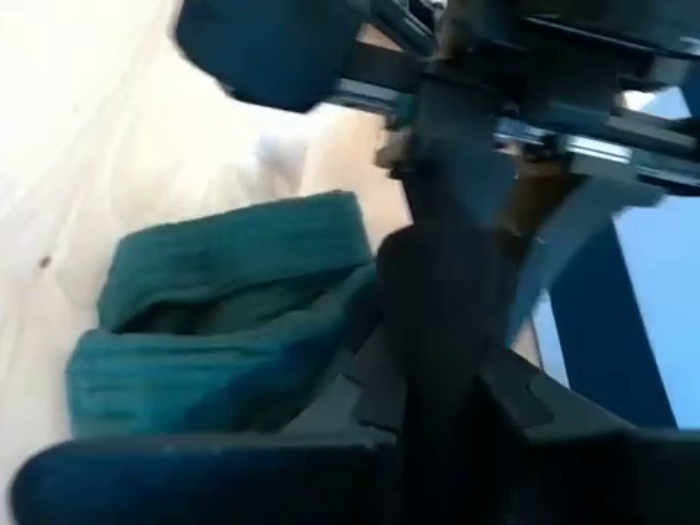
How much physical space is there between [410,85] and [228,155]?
5.65 inches

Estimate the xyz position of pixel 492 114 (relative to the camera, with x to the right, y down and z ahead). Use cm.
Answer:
(3.8, -4.0, 12.4)

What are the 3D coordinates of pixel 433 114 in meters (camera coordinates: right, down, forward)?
(0.022, -0.039, 0.122)

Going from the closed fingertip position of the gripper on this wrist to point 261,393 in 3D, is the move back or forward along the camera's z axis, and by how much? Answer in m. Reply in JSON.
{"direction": "forward", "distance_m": 0.054}

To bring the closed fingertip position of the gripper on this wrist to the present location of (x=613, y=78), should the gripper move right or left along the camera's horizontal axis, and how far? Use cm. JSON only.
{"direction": "right", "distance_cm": 5.4}

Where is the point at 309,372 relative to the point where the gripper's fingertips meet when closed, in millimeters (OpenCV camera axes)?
(-30, 21, 62)

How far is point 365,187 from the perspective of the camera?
30.0 centimetres

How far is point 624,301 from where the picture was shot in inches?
11.75

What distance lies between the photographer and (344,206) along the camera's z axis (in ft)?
0.681

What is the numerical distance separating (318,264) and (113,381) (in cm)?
8.3

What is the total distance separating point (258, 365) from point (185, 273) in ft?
0.158

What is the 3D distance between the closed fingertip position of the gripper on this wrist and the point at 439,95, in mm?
64

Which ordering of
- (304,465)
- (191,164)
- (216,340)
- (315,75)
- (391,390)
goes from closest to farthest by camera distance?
1. (304,465)
2. (391,390)
3. (315,75)
4. (216,340)
5. (191,164)

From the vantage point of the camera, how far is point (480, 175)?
0.127m

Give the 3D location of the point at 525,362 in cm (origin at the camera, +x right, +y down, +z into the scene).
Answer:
(2.9, 1.7, 7.7)

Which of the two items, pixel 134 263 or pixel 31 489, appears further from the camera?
pixel 134 263

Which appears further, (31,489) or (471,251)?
(471,251)

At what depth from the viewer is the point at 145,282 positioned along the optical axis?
17.7 cm

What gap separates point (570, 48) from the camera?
0.387ft

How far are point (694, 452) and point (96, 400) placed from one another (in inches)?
6.25

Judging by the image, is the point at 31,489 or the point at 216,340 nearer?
the point at 31,489

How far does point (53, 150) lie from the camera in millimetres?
194

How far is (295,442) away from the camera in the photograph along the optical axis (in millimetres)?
35

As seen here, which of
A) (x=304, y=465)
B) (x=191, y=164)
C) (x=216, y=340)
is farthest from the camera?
(x=191, y=164)

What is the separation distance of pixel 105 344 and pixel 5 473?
0.151ft

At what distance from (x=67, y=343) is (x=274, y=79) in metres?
0.122

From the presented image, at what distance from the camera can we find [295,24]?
110mm
